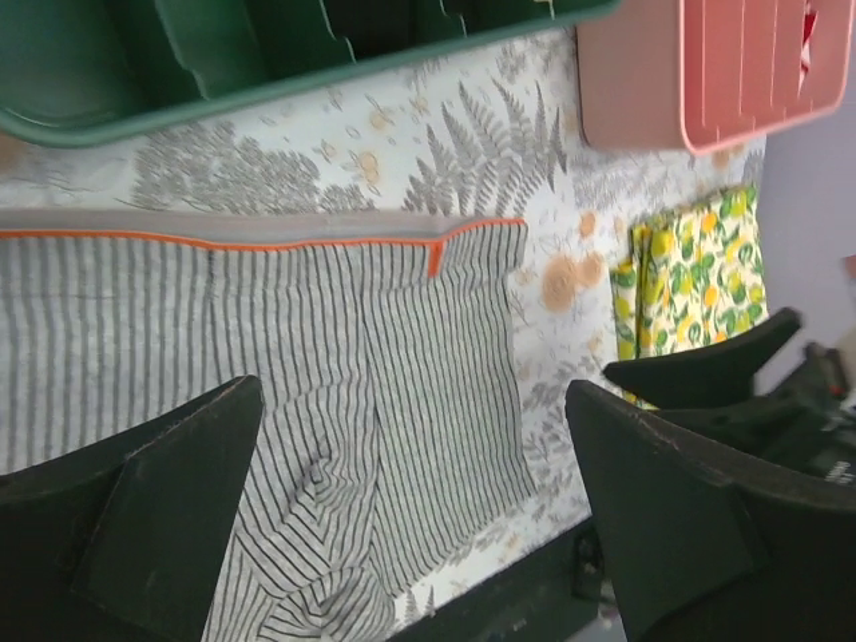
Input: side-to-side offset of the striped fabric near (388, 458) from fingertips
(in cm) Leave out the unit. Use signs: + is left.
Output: +1.8
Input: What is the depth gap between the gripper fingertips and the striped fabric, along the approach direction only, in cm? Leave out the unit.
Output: 7.0
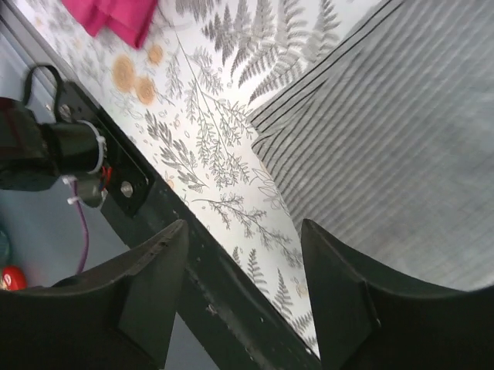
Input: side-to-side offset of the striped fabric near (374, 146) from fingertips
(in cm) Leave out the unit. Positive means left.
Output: -8.9
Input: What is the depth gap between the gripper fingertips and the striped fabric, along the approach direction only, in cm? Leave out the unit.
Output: 7.5
